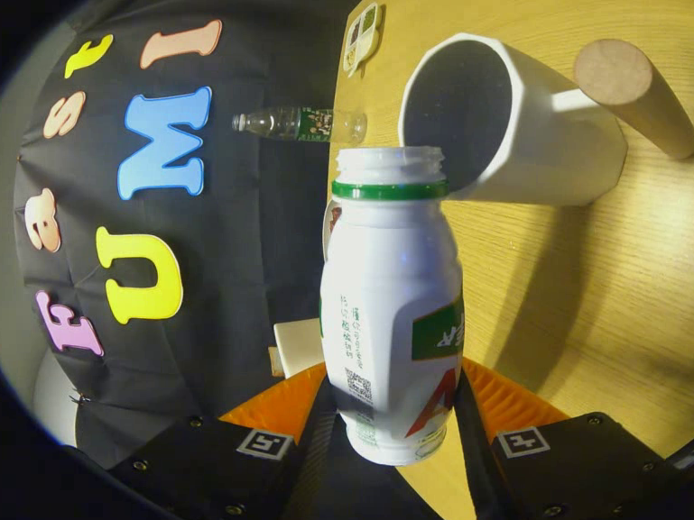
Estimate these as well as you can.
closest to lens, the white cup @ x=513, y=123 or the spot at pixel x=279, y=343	The white cup @ x=513, y=123
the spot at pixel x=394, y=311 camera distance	84 millimeters
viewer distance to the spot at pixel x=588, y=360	124 millimeters
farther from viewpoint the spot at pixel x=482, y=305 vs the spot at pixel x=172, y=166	The spot at pixel x=172, y=166
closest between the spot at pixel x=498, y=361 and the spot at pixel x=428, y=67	The spot at pixel x=428, y=67
